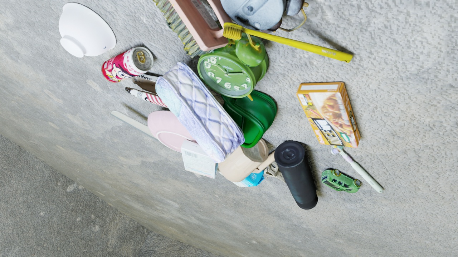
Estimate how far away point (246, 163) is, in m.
0.75
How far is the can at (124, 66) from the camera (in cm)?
69.0
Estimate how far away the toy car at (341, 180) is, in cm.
76.3
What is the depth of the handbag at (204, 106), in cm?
61.9
